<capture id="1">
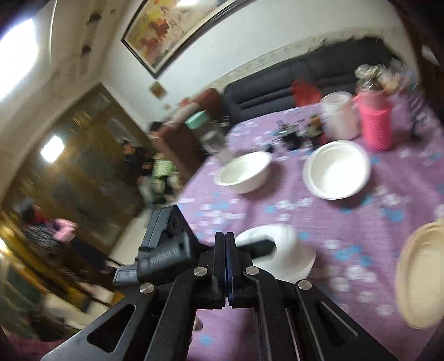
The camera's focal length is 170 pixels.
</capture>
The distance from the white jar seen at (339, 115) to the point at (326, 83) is 105 cm.
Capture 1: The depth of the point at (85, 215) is 236 cm.
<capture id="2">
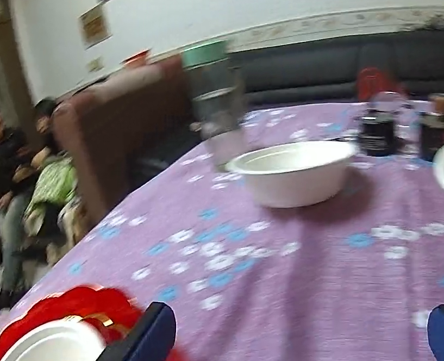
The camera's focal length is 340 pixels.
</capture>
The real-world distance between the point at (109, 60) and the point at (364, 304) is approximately 259 cm.
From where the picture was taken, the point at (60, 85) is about 280 cm away.
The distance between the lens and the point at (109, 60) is 239 cm.
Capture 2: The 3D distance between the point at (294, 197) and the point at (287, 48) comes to 144 cm.
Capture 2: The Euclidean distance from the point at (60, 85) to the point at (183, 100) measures 171 cm.
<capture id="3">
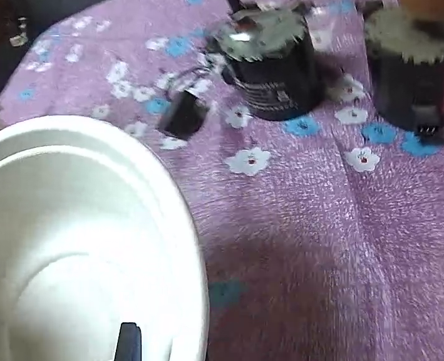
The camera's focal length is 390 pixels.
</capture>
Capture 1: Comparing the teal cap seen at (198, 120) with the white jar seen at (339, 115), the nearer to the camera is the white jar.
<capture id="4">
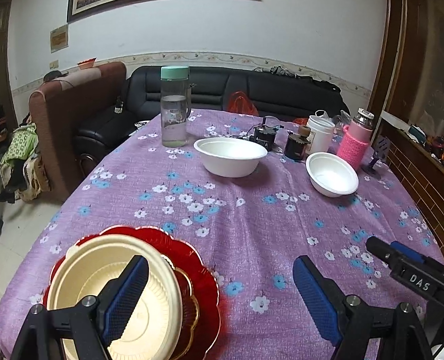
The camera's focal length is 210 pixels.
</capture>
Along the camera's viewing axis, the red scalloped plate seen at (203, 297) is 19 cm out.
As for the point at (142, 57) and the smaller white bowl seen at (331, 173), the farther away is the point at (142, 57).
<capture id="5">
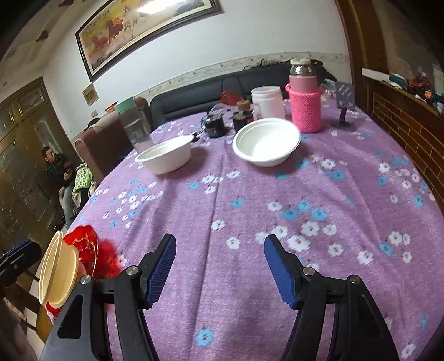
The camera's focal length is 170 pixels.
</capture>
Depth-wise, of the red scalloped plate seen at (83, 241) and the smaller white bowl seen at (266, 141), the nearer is the red scalloped plate.
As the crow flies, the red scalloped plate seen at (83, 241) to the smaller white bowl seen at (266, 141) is 42 cm.
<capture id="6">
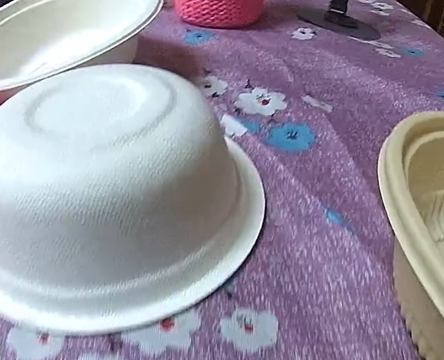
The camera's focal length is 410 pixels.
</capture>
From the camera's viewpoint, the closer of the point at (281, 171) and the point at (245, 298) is the point at (245, 298).
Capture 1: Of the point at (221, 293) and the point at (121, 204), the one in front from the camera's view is the point at (221, 293).
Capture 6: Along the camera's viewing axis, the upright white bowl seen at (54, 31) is 26 cm out.
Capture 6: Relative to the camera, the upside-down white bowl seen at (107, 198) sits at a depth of 12 cm.
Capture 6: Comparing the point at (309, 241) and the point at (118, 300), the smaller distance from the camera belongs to the point at (118, 300).
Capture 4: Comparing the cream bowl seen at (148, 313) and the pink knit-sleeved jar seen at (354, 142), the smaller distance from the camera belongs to the cream bowl.
